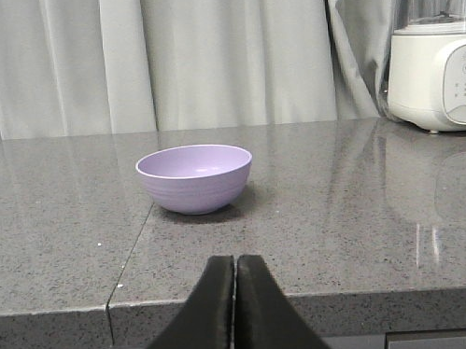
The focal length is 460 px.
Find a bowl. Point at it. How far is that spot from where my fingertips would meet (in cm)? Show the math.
Where the fingertips would meet: pixel (236, 289), depth ~ 12.0 cm
Bowl: pixel (192, 179), depth ~ 47.7 cm
Forward = object depth - fingertip depth = 47.7 - 12.0 = 35.7 cm
Right of the fingertips ~ -4.4 cm
Down from the fingertips ~ -2.4 cm
Total distance = sqrt(forward**2 + right**2 + down**2) = sqrt(35.7**2 + (-4.4)**2 + (-2.4)**2) = 36.1 cm
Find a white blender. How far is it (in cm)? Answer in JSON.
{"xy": [462, 69], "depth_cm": 73.9}
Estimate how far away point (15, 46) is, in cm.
93.9
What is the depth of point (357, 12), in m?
0.963
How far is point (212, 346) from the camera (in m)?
0.076
